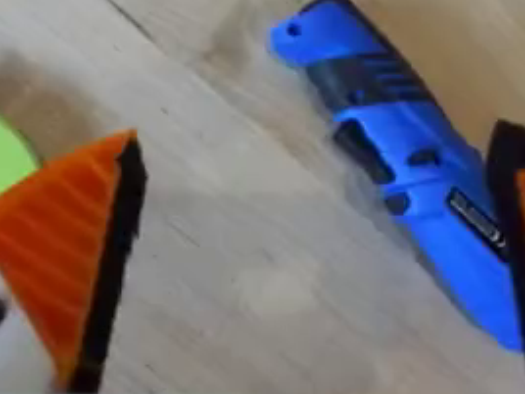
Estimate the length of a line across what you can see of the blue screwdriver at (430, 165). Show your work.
True span ≈ 5.0 cm
Opposite edges: (383, 200), (465, 141)
Apparent span = √((465 - 383)² + (200 - 141)²) = 101 px
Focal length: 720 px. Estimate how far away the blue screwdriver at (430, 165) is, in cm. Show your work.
Distance from the camera = focal length × true span / apparent span = 720 × 5.0 / 101 = 35.6 cm
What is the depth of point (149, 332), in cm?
32.7
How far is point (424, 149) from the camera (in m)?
0.344
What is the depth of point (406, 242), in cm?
38.1
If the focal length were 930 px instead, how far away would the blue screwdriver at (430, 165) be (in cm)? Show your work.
Distance from the camera = focal length × true span / apparent span = 930 × 5.0 / 101 = 46.0 cm
